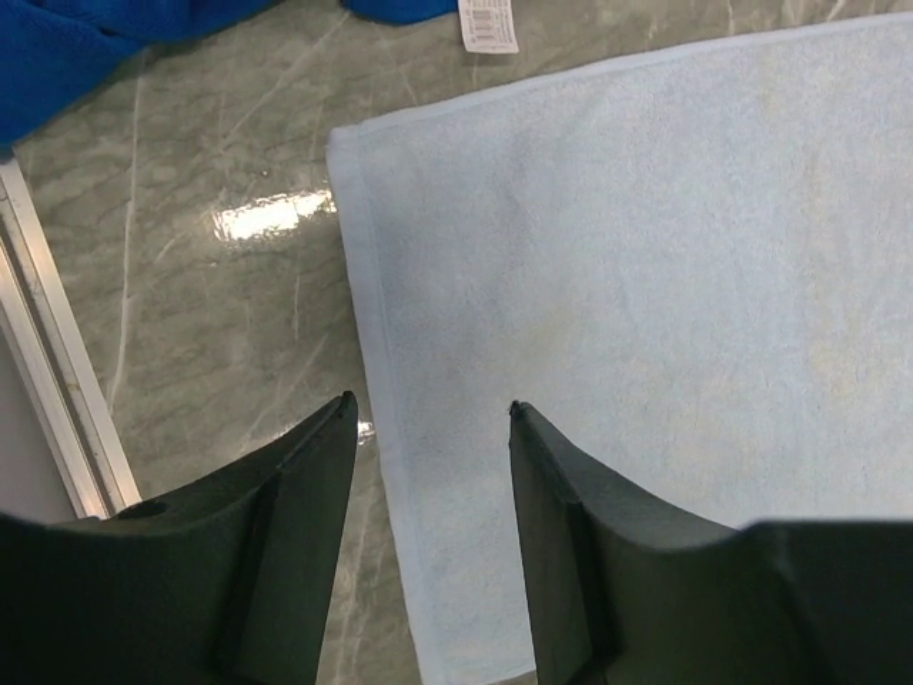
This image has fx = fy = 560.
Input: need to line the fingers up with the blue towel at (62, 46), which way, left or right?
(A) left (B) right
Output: A
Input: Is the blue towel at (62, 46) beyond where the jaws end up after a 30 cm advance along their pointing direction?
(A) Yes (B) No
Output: B
